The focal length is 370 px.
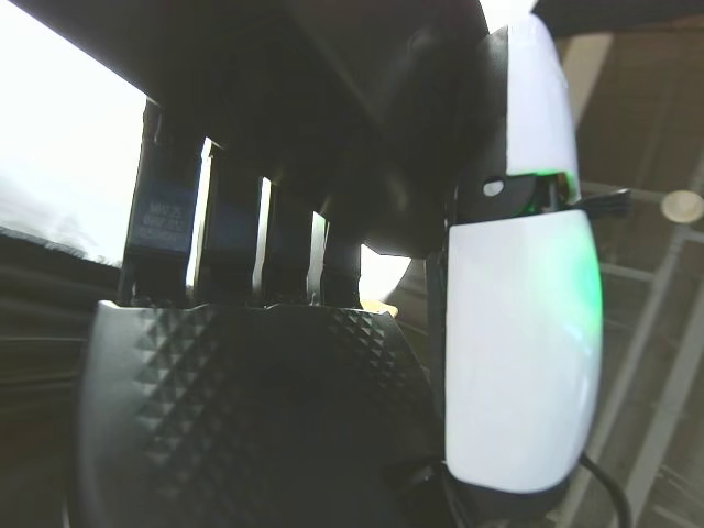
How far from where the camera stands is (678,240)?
1.98 metres

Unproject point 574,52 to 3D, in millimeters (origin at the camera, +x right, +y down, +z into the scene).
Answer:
(1307, -1474, 2205)

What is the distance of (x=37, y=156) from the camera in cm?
27.5

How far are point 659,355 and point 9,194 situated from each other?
2.60m

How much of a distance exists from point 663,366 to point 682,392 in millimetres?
166

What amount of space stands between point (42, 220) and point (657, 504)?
277.9 cm

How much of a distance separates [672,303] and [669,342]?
0.22 metres

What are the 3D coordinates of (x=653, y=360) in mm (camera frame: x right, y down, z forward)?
(1608, 387, 1981)

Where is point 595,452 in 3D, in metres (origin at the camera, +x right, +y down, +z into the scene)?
(1.292, 0.903, 1.998)

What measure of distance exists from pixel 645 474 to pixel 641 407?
1.205 ft

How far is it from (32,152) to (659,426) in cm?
267.1

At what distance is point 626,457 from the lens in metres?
1.98

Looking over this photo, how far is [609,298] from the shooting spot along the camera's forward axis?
208.0 cm

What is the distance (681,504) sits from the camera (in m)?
1.91

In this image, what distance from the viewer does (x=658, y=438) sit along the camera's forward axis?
1957 millimetres

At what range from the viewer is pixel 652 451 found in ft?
6.42

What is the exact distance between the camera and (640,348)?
1.96 metres

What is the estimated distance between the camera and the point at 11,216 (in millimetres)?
278
